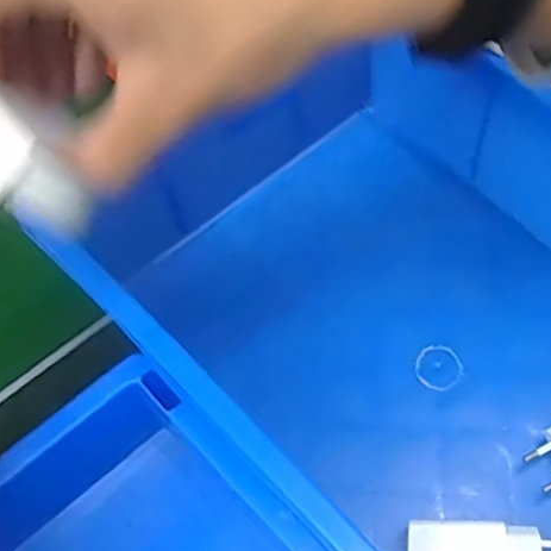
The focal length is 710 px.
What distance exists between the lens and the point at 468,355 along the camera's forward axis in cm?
38.7

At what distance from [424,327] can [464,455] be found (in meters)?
0.077

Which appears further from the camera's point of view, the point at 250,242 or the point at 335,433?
the point at 250,242

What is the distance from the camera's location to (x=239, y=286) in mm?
418

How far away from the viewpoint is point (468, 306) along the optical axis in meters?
0.403

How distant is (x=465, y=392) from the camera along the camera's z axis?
37.7cm

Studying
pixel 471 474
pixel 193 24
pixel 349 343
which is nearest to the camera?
pixel 193 24

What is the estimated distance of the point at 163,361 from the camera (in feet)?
0.998

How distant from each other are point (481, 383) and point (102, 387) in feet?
0.647

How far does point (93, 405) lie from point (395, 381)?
0.158 meters

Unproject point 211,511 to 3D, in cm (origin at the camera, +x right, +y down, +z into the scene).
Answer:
(-3.2, 11.8, 34.8)

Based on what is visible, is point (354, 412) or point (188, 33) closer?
point (188, 33)

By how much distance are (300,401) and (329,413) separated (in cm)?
1.7

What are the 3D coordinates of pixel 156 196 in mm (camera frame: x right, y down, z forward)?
(-63, -40, 410)

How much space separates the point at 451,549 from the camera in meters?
0.313

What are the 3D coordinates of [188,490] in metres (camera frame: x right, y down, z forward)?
(-0.044, 0.110, 0.357)

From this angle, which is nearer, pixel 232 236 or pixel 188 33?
pixel 188 33

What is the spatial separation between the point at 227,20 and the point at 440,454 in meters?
0.238

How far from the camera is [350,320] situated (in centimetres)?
40.4

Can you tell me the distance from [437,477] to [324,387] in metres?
0.079

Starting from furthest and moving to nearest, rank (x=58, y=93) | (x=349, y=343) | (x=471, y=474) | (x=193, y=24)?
(x=349, y=343) → (x=471, y=474) → (x=58, y=93) → (x=193, y=24)

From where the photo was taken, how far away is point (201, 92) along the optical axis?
0.235 m

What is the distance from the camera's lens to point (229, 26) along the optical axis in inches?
8.90
